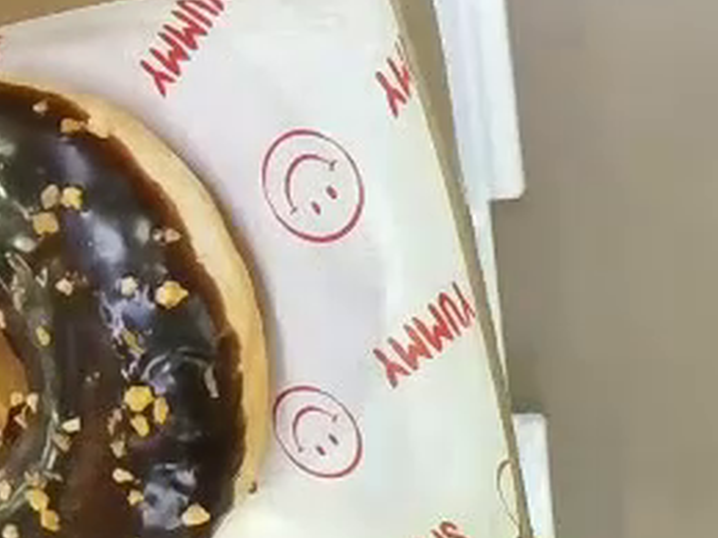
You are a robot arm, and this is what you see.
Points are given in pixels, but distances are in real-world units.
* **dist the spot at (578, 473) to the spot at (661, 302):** 3.6 in
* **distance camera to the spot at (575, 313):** 17.4 in
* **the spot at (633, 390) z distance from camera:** 17.7 in
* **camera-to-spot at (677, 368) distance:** 17.6 in
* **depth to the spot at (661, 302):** 17.3 in
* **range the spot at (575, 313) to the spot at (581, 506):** 3.8 in
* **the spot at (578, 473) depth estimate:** 18.1 in
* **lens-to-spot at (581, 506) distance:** 18.3 in
